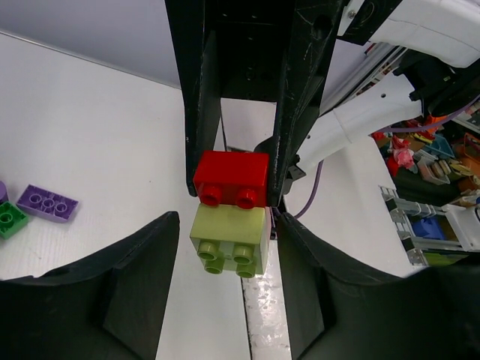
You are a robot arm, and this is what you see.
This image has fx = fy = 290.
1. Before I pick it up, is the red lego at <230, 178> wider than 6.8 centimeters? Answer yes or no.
no
